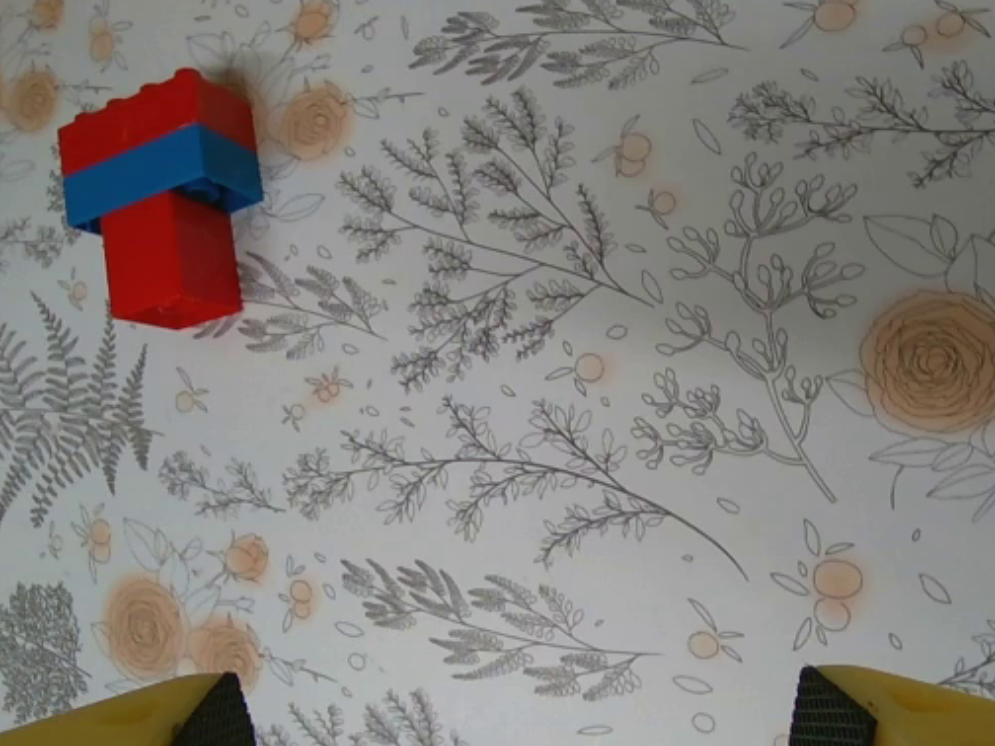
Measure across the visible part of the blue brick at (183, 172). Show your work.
Real size ≈ 6.9 cm
Opposite edges: (65, 190), (256, 162)
Apparent size = √((256 - 65)² + (190 - 162)²) = 193 px
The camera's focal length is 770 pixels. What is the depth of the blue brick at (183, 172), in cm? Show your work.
Depth = focal length · real size / apparent size = 770 · 6.9 / 193 = 27.5 cm
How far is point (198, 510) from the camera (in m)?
0.292
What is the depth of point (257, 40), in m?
0.290
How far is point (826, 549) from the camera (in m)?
0.216
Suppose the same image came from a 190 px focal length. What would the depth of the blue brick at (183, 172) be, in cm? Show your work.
Depth = focal length · real size / apparent size = 190 · 6.9 / 193 = 6.8 cm
